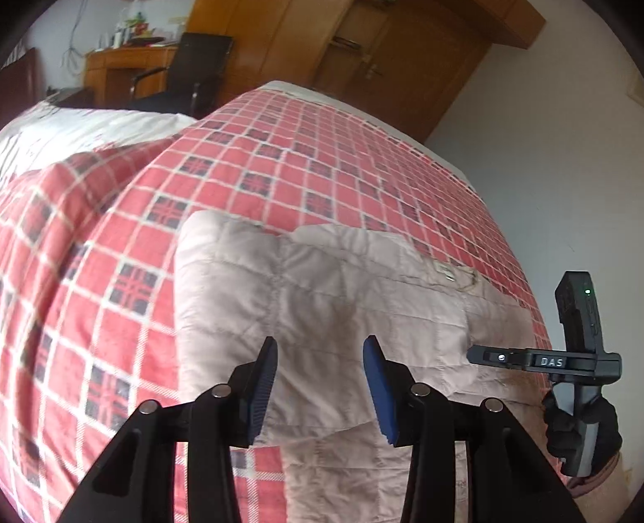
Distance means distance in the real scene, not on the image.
What is the distance between point <449, 344> and point <468, 326>, measured point to point? Reply in plain English.
In the real scene, point <449, 344> and point <468, 326> are separated by 0.078 metres, point to point.

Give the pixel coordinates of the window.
The camera can't see the window from here.

Work out how far point <295, 71> is from the camera's viewpoint. Reply in plain English.
Point <295, 71> has a depth from the camera of 1.497 metres.

At which pixel can you see a red checked bedspread, and how far away, in m?
<279, 160>, 0.393 metres

